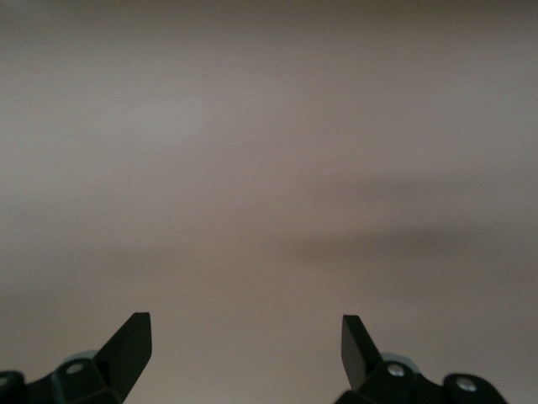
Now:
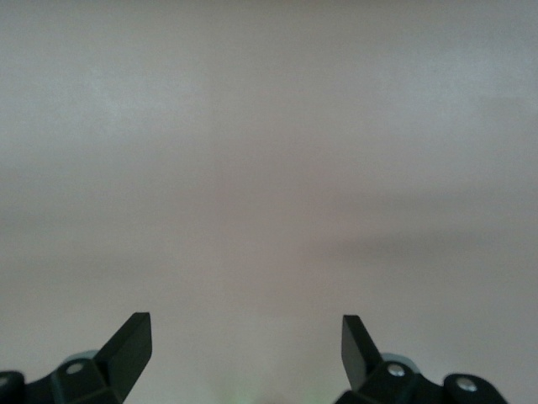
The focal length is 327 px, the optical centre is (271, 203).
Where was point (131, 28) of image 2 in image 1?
[282, 71]
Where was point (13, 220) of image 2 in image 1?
[124, 298]
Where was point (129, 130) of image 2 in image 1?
[270, 196]
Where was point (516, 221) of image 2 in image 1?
out of view
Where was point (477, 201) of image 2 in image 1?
out of view
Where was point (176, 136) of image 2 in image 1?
[330, 203]
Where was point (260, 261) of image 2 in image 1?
[424, 356]
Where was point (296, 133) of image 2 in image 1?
[486, 200]
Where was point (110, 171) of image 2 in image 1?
[243, 244]
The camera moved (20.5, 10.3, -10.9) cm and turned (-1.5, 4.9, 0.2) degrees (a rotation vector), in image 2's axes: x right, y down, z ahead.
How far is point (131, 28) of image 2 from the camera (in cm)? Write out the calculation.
Match in image 1: (282, 71)
Lens distortion: small
Corrected for the turn = (282, 71) rotated by (1.5, -4.9, -0.2) degrees = (253, 61)
Disparity in x = 253 - 131 = 122 px
Pixels from centre = 253 - 271 = -18 px
Depth = (focal length · move right - pixels from centre · move ahead) / disparity = (327 · 20.5 - (-18) · (-10.9)) / 122 = (6703.5 - 196.2) / 122 = 6507.3 / 122 = 53.3 cm
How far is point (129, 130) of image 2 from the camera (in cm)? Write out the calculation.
Match in image 1: (270, 196)
Lens distortion: small
Corrected for the turn = (270, 196) rotated by (1.5, -4.9, -0.2) degrees = (242, 187)
Disparity in x = 242 - 129 = 113 px
Pixels from centre = 242 - 271 = -29 px
Depth = (focal length · move right - pixels from centre · move ahead) / disparity = (327 · 20.5 - (-29) · (-10.9)) / 113 = (6703.5 - 316.1) / 113 = 6387.4 / 113 = 56.5 cm
